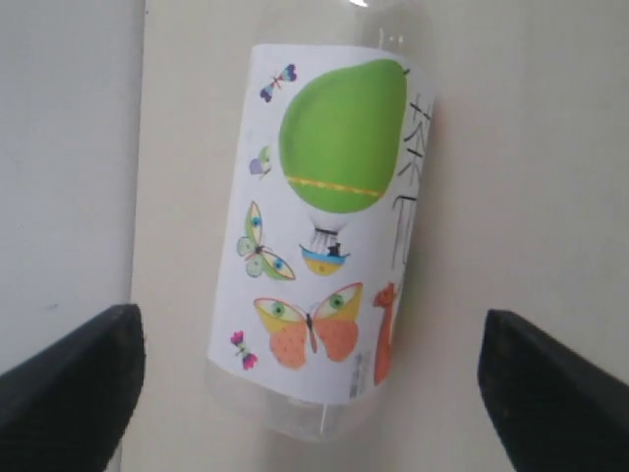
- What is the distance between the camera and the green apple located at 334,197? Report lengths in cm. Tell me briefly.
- Along the camera's viewing axis, the green apple located at 334,197 is 15.0 cm out.
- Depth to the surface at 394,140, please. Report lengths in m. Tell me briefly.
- The camera is separated from the surface at 394,140 by 0.154 m.
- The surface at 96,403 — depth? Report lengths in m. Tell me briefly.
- Looking through the camera, the surface at 96,403 is about 0.096 m away.
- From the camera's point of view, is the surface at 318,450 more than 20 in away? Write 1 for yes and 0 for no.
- 0
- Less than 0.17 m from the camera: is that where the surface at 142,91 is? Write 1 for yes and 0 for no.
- 0
